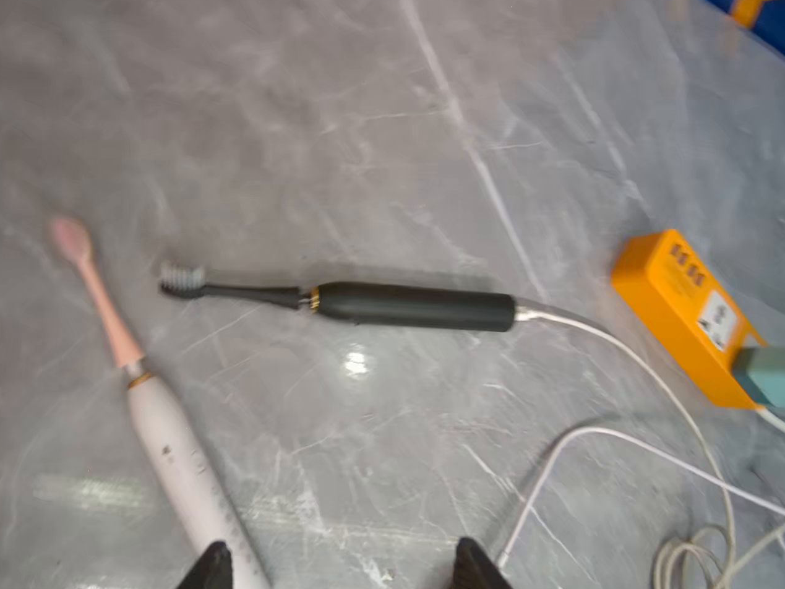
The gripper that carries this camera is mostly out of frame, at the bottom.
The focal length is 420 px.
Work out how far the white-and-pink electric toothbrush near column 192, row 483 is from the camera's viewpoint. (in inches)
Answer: 8.2 inches
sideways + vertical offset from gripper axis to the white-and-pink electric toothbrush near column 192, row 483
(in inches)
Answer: left 3.0 inches / down 2.8 inches
